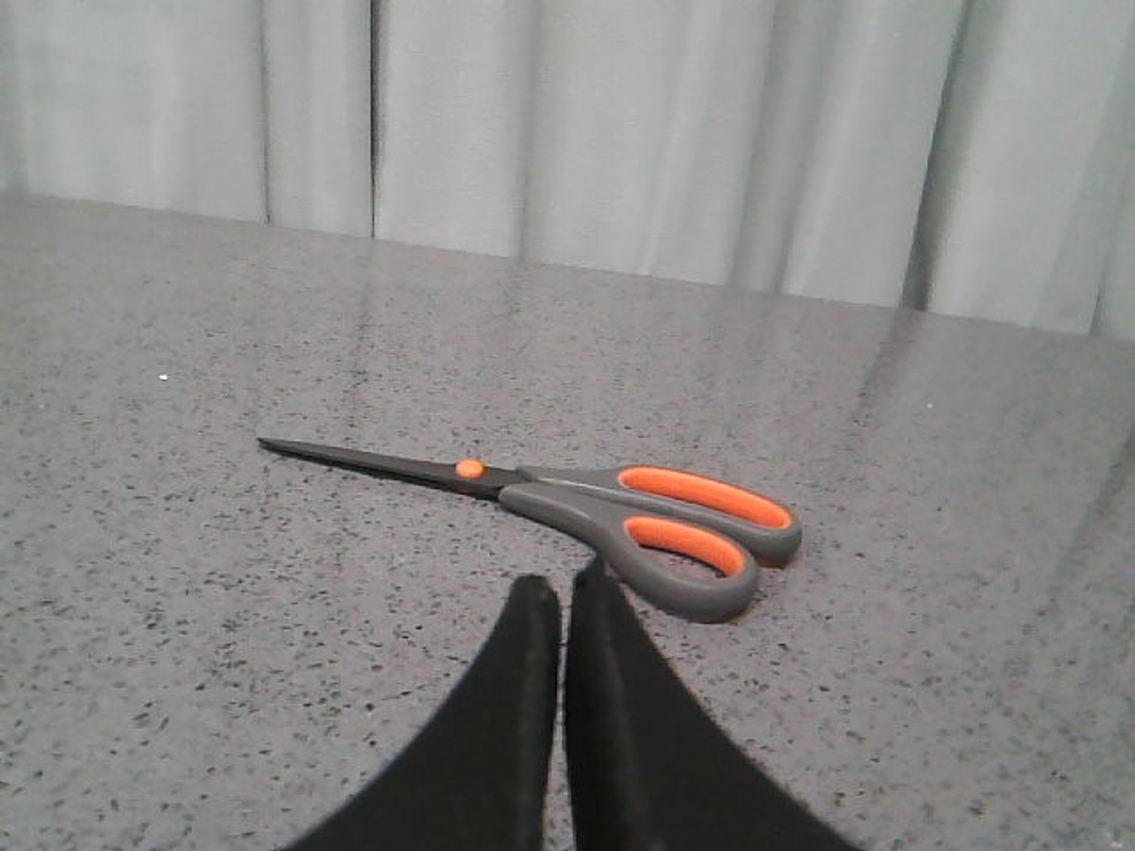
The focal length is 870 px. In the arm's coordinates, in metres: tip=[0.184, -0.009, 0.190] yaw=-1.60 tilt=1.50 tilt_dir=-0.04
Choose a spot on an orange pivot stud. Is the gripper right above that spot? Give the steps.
Orange pivot stud: at (470, 468)
Where the gripper would land: below the image
Error right in the image: about -0.022 m
Error up in the image: about 0.185 m
Image right, in the arm's axes = (cos(yaw), sin(yaw)) = (cos(-1.60), sin(-1.60)) = (-0.029, -1.000)
Image up, in the arm's axes = (-sin(yaw), cos(yaw)) = (1.000, -0.029)
Move = error right * image right + error up * image up = -0.022 * (-0.029, -1.000) + 0.185 * (1.000, -0.029) = (0.186, 0.017) m
Target = tip + move = (0.184, -0.009) + (0.186, 0.017) = (0.370, 0.008) m
Length of the move = sqrt(0.186^2 + 0.017^2) = 0.187 m
Lined up (within 0.02 m)? 0.187 >= 0.02, so no
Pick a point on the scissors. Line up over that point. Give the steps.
Scissors: at (621, 509)
Where the gripper would land: below the image
Error right in the image: about 0.032 m
Error up in the image: about 0.167 m
Image right, in the arm's axes = (cos(yaw), sin(yaw)) = (cos(-1.60), sin(-1.60)) = (-0.029, -1.000)
Image up, in the arm's axes = (-sin(yaw), cos(yaw)) = (1.000, -0.029)
Move = error right * image right + error up * image up = 0.032 * (-0.029, -1.000) + 0.167 * (1.000, -0.029) = (0.166, -0.037) m
Target = tip + move = (0.184, -0.009) + (0.166, -0.037) = (0.350, -0.046) m
Length of the move = sqrt(0.166^2 + (-0.037)^2) = 0.170 m
Lined up already (within 0.02 m)? 0.170 >= 0.02, so no
